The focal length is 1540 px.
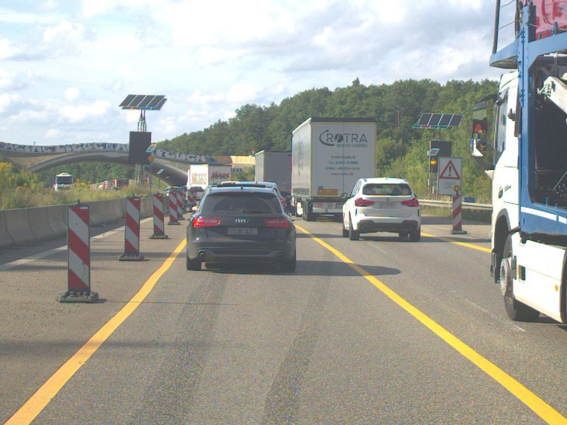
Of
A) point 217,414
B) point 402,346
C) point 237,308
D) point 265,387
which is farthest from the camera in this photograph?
point 237,308

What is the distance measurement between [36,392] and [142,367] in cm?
150

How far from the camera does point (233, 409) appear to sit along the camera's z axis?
33.4 feet

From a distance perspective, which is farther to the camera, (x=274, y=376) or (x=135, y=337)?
(x=135, y=337)

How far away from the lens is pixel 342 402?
34.6ft

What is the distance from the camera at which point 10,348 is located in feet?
44.3

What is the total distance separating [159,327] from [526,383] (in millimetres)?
4901

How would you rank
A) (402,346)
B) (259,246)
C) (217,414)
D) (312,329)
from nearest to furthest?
(217,414), (402,346), (312,329), (259,246)

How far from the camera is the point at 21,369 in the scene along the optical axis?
12079 millimetres

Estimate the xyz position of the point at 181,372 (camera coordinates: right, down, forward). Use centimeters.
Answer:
(-80, 125, 1209)

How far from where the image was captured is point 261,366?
41.4 feet

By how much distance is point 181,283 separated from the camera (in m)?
22.2

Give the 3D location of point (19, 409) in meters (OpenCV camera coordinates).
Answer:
(-1.73, 1.27, 10.05)

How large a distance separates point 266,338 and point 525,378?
134 inches

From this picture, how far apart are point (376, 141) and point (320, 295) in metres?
39.3

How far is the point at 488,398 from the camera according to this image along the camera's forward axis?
11.0 m

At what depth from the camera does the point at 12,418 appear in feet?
31.9

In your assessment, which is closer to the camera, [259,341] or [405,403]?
[405,403]

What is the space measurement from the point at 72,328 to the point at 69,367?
3.27m

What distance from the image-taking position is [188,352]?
13579mm

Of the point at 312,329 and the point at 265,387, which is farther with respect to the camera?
the point at 312,329

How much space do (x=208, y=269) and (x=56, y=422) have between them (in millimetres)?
16121

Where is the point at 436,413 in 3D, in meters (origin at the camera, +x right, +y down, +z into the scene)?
(1.01, 1.33, 10.24)
